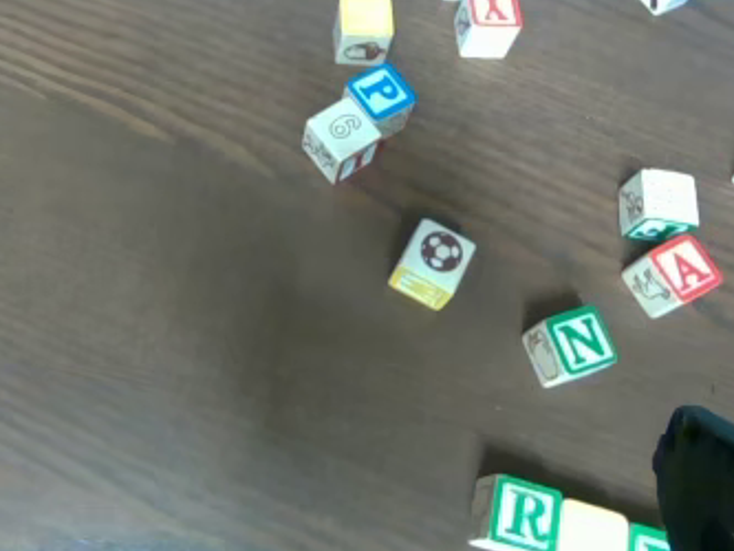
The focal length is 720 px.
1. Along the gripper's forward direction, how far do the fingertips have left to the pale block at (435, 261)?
About 0.234 meters
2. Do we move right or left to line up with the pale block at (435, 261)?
Right
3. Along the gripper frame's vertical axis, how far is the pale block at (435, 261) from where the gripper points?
0.112 meters down
